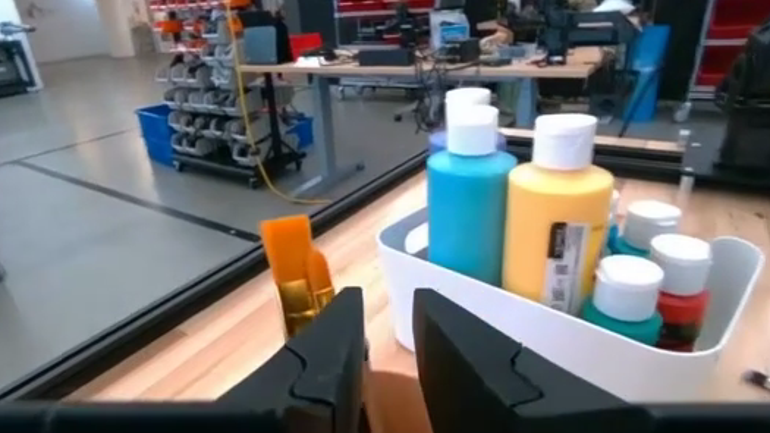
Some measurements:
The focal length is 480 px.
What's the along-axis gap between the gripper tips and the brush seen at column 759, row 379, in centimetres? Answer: 13.9
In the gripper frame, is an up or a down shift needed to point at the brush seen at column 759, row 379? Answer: down
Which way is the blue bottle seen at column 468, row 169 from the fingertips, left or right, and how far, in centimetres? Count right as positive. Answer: 5.4
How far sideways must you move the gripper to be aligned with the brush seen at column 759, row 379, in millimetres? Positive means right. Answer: 237
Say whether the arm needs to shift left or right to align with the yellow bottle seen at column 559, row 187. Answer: right
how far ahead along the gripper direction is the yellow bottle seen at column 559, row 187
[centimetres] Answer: 11.8
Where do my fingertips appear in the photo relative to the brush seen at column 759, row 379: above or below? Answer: above
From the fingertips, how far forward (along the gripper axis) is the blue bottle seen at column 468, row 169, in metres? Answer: 0.152
